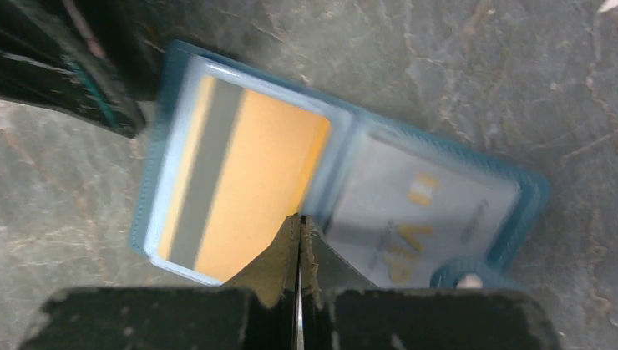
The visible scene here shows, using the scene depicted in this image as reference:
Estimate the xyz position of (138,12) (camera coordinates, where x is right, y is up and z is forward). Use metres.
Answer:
(-0.074, 0.070, 0.156)

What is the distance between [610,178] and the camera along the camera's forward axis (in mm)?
138

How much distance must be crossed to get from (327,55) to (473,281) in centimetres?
11.1

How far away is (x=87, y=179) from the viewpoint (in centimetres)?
17.8

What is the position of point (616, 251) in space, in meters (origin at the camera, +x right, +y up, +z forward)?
(0.121, -0.030, 0.142)

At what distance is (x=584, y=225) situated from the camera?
0.468ft

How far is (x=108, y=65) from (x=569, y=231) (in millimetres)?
181

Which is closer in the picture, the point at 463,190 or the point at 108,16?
the point at 108,16

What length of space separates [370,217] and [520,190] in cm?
6.0

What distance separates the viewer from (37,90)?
12.3cm

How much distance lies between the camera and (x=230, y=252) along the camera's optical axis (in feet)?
0.542

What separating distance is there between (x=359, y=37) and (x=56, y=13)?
0.100 meters

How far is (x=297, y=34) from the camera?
146 mm

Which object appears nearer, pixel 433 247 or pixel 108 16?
pixel 108 16

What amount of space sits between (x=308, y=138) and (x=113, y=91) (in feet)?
0.241

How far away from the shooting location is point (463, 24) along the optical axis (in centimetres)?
13.6

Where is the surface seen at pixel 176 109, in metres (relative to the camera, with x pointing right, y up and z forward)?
(-0.058, 0.029, 0.158)

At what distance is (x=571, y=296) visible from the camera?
5.86 inches

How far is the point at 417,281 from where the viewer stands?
0.156 m
